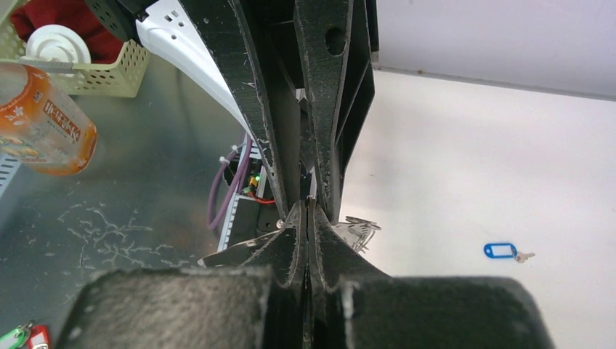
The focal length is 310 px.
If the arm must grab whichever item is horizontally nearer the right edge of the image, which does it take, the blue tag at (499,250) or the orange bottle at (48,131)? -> the blue tag
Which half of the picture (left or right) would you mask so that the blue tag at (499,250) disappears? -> right
